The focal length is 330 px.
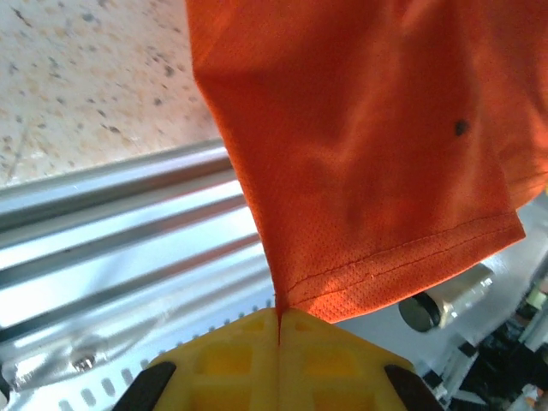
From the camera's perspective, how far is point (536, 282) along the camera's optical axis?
0.763 metres

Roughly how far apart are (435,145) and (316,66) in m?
0.069

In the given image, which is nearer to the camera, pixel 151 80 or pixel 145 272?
pixel 151 80

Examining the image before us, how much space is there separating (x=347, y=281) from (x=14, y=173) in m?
0.126

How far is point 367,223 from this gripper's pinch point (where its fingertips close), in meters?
0.060

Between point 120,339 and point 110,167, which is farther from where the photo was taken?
point 120,339

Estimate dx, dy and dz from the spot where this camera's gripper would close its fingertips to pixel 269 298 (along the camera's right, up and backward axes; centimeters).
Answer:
(-0.5, -3.2, -14.4)

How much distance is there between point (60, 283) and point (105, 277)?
0.019 metres

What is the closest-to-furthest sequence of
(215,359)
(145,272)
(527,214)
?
(215,359), (145,272), (527,214)

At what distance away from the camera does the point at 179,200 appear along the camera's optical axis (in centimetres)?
16.1

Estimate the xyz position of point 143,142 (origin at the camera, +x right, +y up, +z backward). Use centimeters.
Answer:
(-5.4, 2.6, -13.8)

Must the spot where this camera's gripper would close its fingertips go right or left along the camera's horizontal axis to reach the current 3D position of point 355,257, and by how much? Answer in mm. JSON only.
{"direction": "right", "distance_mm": 29}

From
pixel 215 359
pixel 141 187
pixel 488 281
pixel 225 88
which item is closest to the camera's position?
pixel 215 359

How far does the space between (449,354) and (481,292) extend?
0.358 metres

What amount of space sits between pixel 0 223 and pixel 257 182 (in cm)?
9.9

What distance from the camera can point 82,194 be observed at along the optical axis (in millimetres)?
135

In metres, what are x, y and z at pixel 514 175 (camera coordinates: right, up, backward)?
(0.141, 0.017, -0.194)

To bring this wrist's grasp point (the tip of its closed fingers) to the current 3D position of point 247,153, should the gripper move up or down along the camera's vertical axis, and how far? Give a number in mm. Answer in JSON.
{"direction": "up", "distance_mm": 52}

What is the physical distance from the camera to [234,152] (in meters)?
0.117

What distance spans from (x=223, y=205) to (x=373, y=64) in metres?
0.099

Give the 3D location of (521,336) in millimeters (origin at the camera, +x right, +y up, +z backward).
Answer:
(829, -443, -1106)

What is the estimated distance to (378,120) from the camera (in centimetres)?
14.9

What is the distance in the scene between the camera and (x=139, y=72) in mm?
125

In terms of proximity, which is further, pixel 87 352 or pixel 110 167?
pixel 87 352

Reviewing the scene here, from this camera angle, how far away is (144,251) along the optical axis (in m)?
0.164

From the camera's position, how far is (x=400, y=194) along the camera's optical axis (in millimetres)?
147

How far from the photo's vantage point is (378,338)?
0.389 metres
